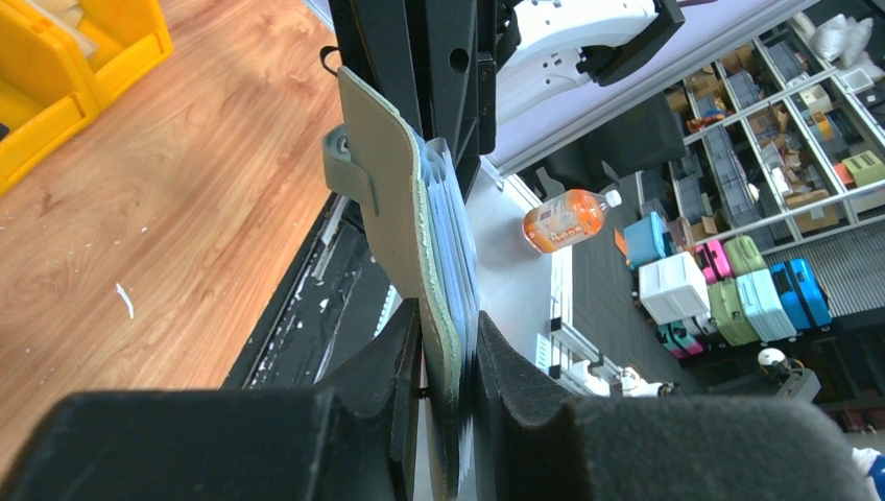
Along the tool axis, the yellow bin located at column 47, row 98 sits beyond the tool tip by 0.26 meters.
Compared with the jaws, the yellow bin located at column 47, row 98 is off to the left.
